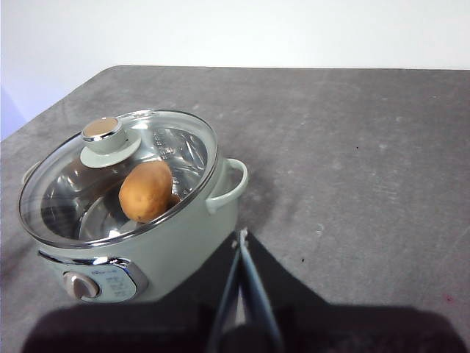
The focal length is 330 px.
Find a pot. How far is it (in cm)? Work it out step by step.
Location: (108, 257)
Opposite edges: (50, 268), (216, 140)
Apparent size = sqrt((216 - 50)^2 + (268 - 140)^2) = 210 px
Real size ≈ 22.6 cm
Distance from the camera = focal length * real size / apparent size = 330 * 22.6 / 210 = 35.5 cm
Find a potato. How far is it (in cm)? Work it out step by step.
Location: (145, 189)
Opposite edges: (120, 191), (171, 191)
Apparent size = 171 - 120 = 51 px
Real size ≈ 6.4 cm
Distance from the camera = focal length * real size / apparent size = 330 * 6.4 / 51 = 41.4 cm
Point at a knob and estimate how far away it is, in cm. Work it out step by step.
Location: (81, 286)
Opposite edges: (64, 285), (97, 285)
Apparent size = 97 - 64 = 33 px
Real size ≈ 3.3 cm
Distance from the camera = focal length * real size / apparent size = 330 * 3.3 / 33 = 33.0 cm
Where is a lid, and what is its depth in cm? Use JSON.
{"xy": [70, 209], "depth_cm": 44.7}
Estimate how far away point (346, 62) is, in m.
0.77
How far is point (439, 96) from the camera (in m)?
0.62
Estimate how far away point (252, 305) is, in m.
0.10
